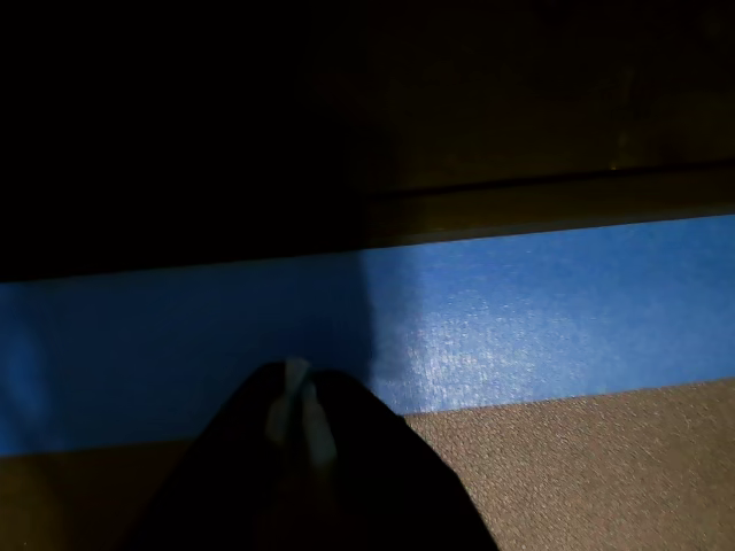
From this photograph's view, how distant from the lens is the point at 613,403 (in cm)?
11.3

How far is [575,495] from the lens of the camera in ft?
0.382

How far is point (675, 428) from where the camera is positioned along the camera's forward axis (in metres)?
0.114

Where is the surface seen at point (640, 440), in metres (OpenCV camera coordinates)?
(0.088, 0.040, 0.114)

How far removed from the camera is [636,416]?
0.372 feet

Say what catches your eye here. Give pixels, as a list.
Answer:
- blue strip [551,311]

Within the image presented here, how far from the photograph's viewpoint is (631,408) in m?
0.113

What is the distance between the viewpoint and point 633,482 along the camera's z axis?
11.6 cm

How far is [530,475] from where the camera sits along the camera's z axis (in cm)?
11.5

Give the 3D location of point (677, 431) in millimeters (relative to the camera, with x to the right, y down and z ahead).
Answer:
(99, 37, 114)

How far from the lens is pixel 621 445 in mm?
115
